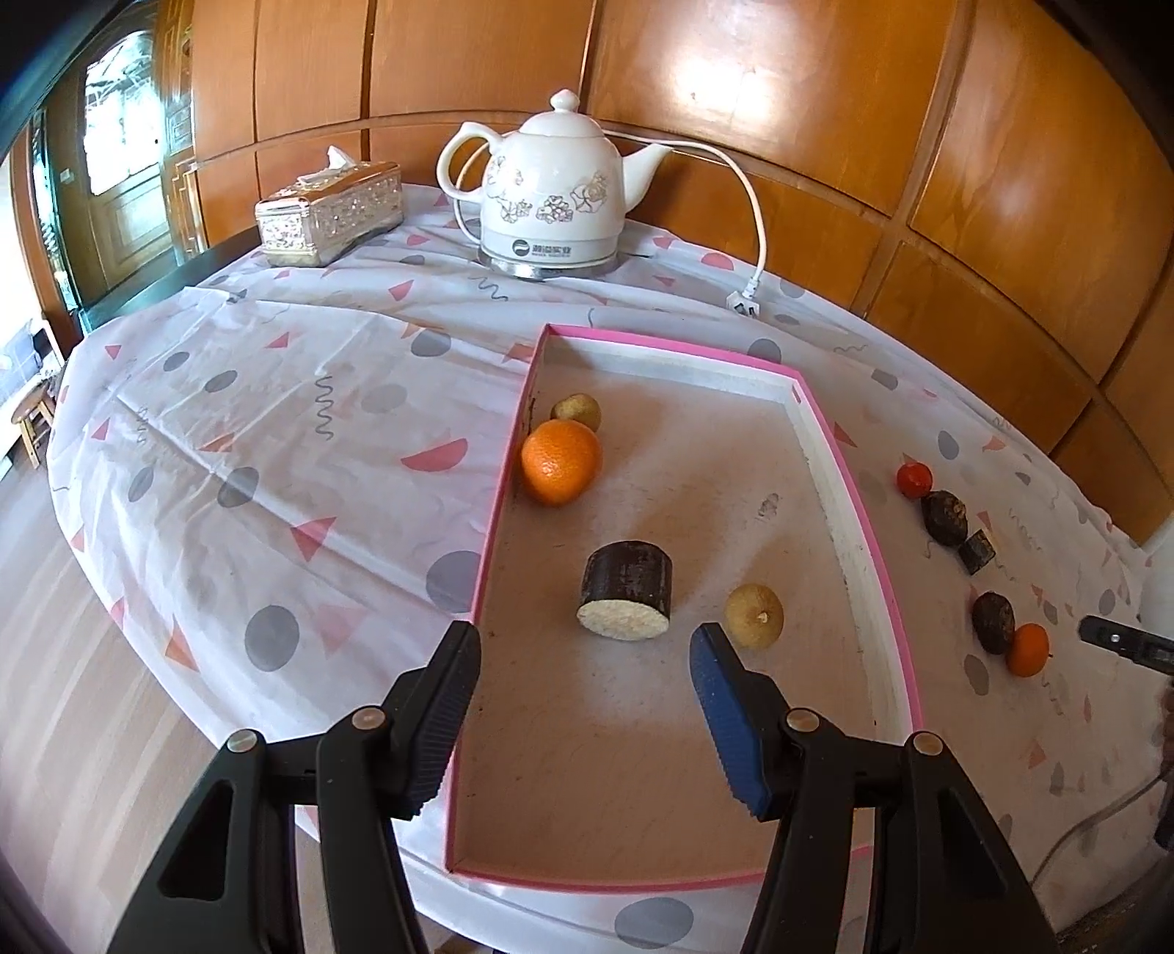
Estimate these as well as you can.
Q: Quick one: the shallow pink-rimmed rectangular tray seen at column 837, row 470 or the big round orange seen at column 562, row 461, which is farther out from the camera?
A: the shallow pink-rimmed rectangular tray
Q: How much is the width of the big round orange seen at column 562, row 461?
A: 0.039 meters
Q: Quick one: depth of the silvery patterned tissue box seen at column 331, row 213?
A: 0.370 meters
